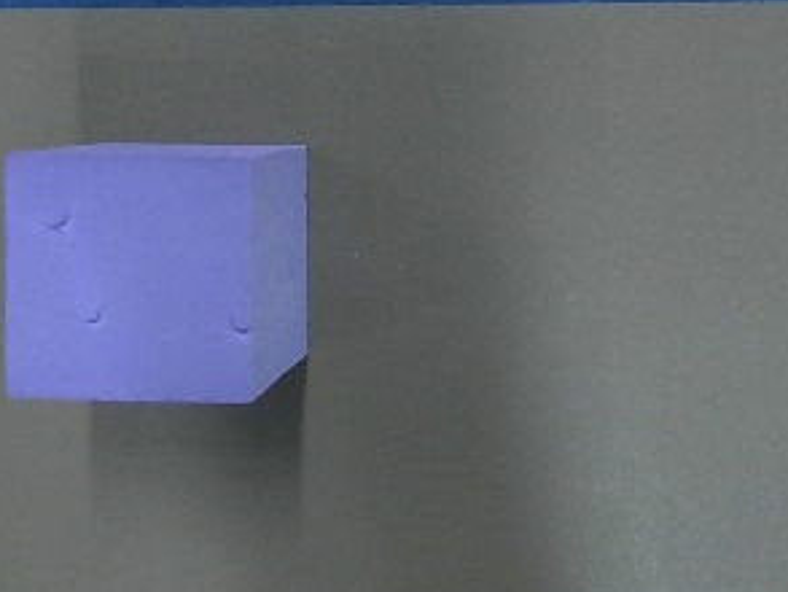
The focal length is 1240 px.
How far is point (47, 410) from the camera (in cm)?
36.3
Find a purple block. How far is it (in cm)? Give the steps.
Pixel: (151, 273)
Endpoints: (6, 274), (307, 274)
Size in the image = 307 − 6 = 301 px
Physical size ≈ 7.9 cm
Distance from the camera = focal length × physical size ÷ size in the image = 1240 × 7.9 ÷ 301 = 32.5 cm
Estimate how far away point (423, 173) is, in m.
0.352
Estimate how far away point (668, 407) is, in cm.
35.0
